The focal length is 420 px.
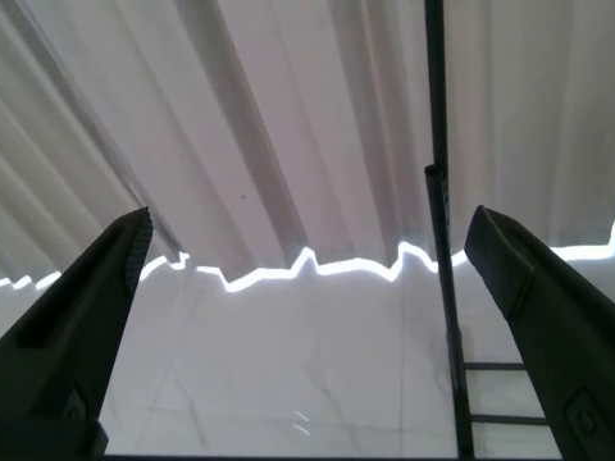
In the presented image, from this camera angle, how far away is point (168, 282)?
165.0cm

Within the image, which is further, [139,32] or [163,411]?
[163,411]

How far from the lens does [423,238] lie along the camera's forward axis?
1402 mm

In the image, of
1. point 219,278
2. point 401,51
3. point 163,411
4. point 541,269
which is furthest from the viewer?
point 219,278

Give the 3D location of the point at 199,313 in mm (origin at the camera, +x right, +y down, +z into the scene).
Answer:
(-404, 305, 1510)

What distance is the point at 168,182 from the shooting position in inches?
53.92

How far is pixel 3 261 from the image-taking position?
1851 millimetres

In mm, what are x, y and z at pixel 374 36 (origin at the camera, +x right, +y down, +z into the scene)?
(155, -458, 1003)

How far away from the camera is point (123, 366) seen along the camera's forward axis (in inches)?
55.39

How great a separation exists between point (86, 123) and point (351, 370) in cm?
111.8

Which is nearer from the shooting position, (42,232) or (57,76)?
(57,76)

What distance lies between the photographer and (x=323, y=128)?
1.158 m

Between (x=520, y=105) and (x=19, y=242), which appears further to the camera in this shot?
(x=19, y=242)

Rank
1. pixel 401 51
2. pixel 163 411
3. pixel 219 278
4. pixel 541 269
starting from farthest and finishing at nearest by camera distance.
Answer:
pixel 219 278
pixel 163 411
pixel 401 51
pixel 541 269

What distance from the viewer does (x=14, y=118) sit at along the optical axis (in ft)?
4.214

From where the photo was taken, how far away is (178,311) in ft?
5.032

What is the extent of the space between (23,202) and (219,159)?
0.913 m

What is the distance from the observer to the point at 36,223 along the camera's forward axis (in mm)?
1642

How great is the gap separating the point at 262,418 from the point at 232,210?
65.8 cm

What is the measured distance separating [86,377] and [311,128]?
108.2cm

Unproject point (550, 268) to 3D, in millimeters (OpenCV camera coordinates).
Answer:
(95, 15, 173)

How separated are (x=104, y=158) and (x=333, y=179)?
78.0 cm

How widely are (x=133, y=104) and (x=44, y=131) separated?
1.298ft
